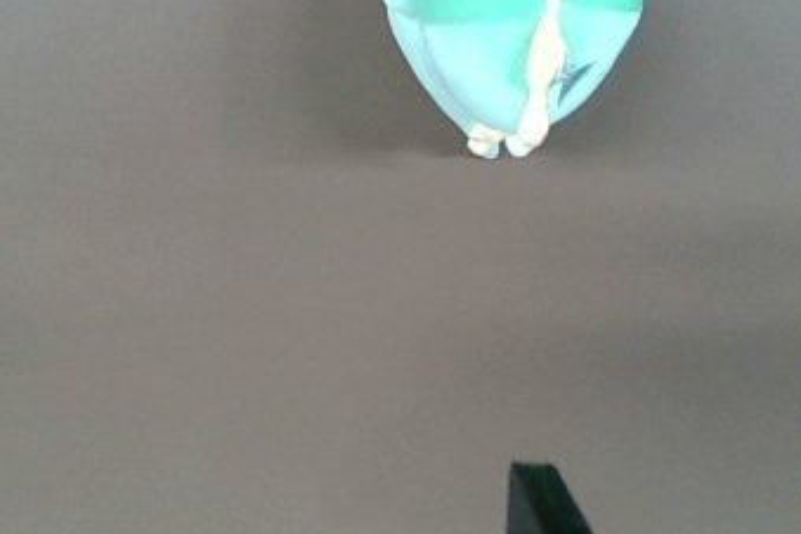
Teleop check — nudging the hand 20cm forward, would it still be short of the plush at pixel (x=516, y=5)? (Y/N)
Y
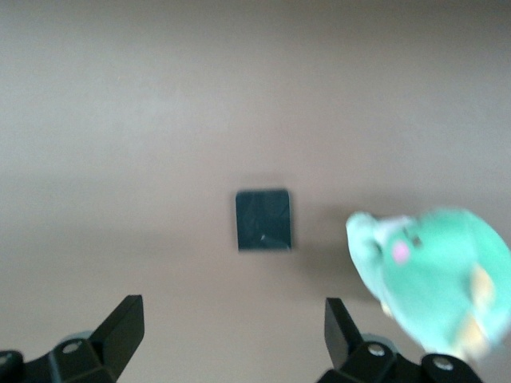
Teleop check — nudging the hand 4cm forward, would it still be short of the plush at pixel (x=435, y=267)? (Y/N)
Y
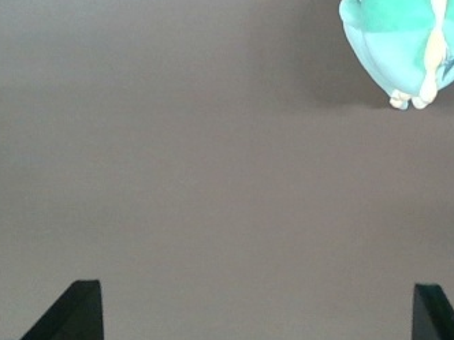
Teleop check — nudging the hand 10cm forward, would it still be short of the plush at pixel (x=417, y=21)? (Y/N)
Y
